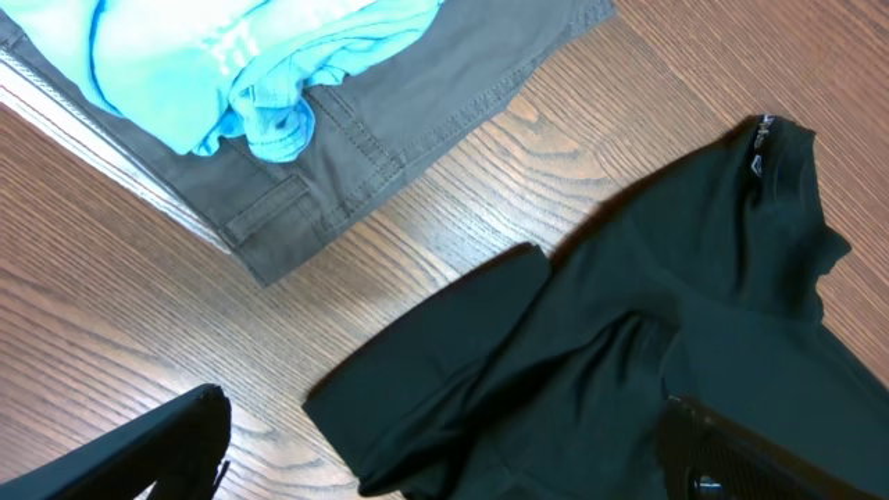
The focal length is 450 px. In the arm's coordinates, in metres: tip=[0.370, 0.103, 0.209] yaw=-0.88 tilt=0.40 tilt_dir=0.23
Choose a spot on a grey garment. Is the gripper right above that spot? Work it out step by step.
Grey garment: pixel (403, 110)
Going straight down, the gripper lands at: (387, 269)
Gap right in the image ≈ 0.006 m
Gap up in the image ≈ 0.092 m
Image right, in the arm's axes = (cos(yaw), sin(yaw)) = (cos(-0.88), sin(-0.88)) = (0.637, -0.771)
Image up, in the arm's axes = (-sin(yaw), cos(yaw)) = (0.771, 0.637)
Move = gap right * image right + gap up * image up = 0.006 * (0.637, -0.771) + 0.092 * (0.771, 0.637) = (0.075, 0.054) m
Goal = tip + move = (0.370, 0.103) + (0.075, 0.054) = (0.445, 0.157) m
Distance to move = sqrt(0.075^2 + 0.054^2) = 0.092 m
Lined up (within 0.02 m)? 0.092 >= 0.02, so no
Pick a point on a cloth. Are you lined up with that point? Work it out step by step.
Cloth: pixel (507, 388)
Going straight down, the gripper lands at: (387, 269)
Gap right in the image ≈ 0.083 m
Gap up in the image ≈ -0.084 m
Image right, in the arm's axes = (cos(yaw), sin(yaw)) = (cos(-0.88), sin(-0.88)) = (0.637, -0.771)
Image up, in the arm's axes = (-sin(yaw), cos(yaw)) = (0.771, 0.637)
Move = gap right * image right + gap up * image up = 0.083 * (0.637, -0.771) + (-0.084) * (0.771, 0.637) = (-0.012, -0.118) m
Goal = tip + move = (0.370, 0.103) + (-0.012, -0.118) = (0.358, -0.015) m
Distance to move = sqrt((-0.012)^2 + (-0.118)^2) = 0.119 m
Lined up (within 0.02 m)? 0.119 >= 0.02, so no
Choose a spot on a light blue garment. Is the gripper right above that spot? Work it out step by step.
Light blue garment: pixel (199, 67)
Going straight down, the gripper lands at: (387, 269)
Gap right in the image ≈ -0.087 m
Gap up in the image ≈ 0.105 m
Image right, in the arm's axes = (cos(yaw), sin(yaw)) = (cos(-0.88), sin(-0.88)) = (0.637, -0.771)
Image up, in the arm's axes = (-sin(yaw), cos(yaw)) = (0.771, 0.637)
Move = gap right * image right + gap up * image up = -0.087 * (0.637, -0.771) + 0.105 * (0.771, 0.637) = (0.026, 0.134) m
Goal = tip + move = (0.370, 0.103) + (0.026, 0.134) = (0.396, 0.237) m
Distance to move = sqrt(0.026^2 + 0.134^2) = 0.136 m
Lined up (within 0.02 m)? 0.136 >= 0.02, so no
